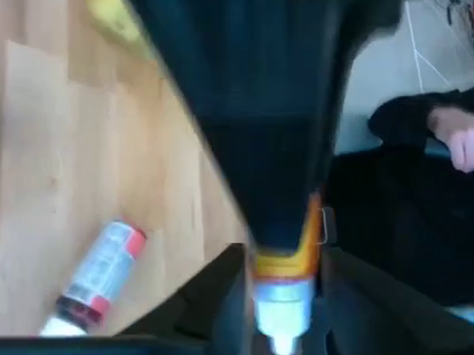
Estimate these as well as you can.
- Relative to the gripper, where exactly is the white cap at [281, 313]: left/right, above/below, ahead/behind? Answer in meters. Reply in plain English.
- 0.002 m to the left, 0.009 m down and 0.013 m back, relative to the hand.
